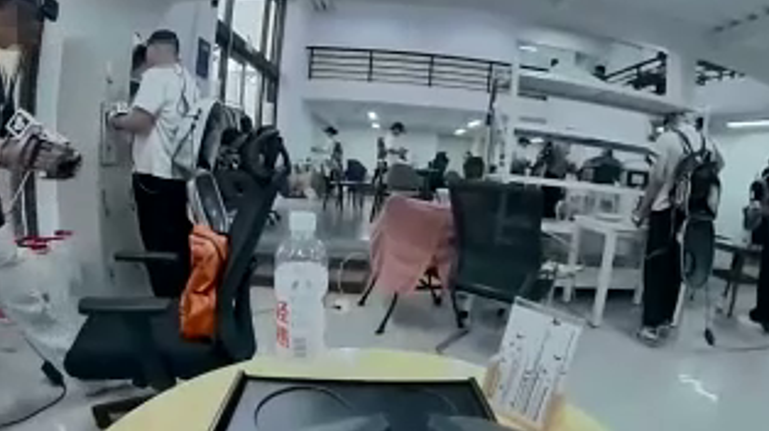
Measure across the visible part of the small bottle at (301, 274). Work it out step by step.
Real size ≈ 17.3 cm
Edge pixels: (301, 211), (301, 358)
Size in pixels = 358 - 211 = 147 px
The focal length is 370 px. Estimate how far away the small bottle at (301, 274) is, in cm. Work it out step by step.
Distance = focal length · real size / size in pixels = 370 · 17.3 / 147 = 43.5 cm
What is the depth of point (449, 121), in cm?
509.7
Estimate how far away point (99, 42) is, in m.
1.790
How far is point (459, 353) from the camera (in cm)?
201.1
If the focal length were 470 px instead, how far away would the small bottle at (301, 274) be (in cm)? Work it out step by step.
Distance = focal length · real size / size in pixels = 470 · 17.3 / 147 = 55.3 cm
